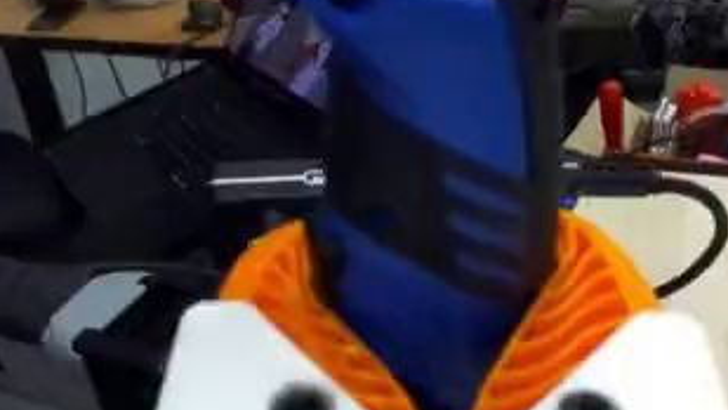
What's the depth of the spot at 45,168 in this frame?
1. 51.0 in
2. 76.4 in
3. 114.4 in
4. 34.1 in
2
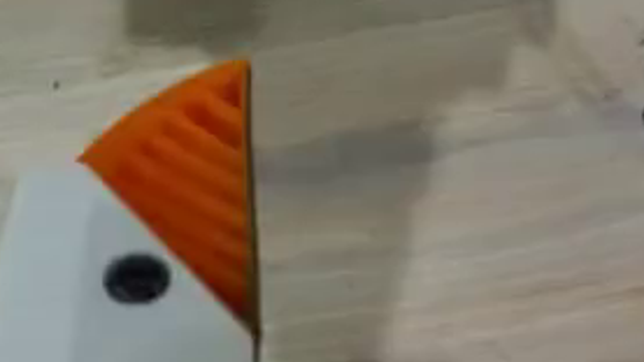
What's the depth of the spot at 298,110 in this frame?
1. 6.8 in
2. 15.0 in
2
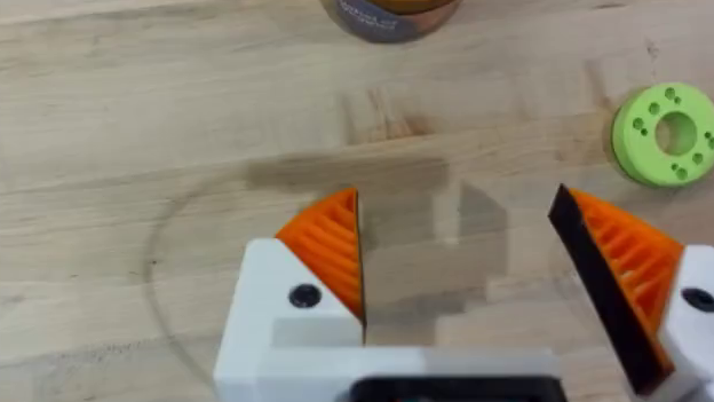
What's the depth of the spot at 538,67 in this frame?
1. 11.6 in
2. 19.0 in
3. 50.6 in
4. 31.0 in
1
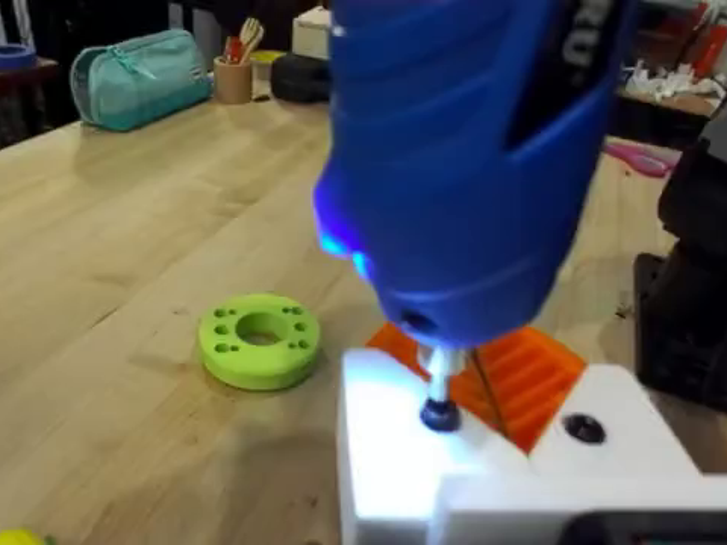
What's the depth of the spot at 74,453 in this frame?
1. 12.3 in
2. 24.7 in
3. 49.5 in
1
